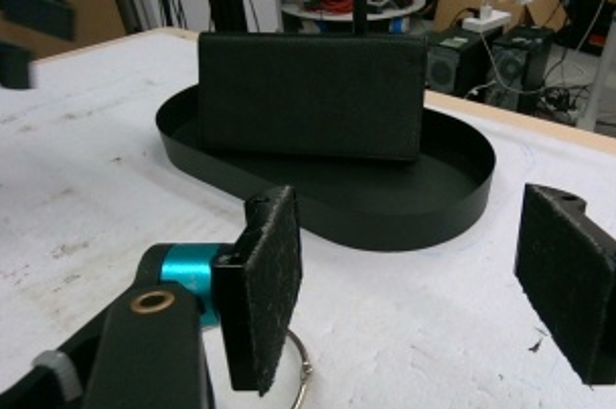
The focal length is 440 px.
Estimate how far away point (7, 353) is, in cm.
22.3
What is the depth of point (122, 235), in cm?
29.4
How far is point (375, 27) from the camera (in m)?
2.823
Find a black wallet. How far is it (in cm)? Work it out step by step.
Position in the image: (306, 96)
Edges: (198, 95), (421, 98)
Size in pixels = sqrt((421 - 198)^2 + (98 - 95)^2) = 223 px
True size: about 18.3 cm
Distance = focal length * true size / size in pixels = 440 * 18.3 / 223 = 36.1 cm
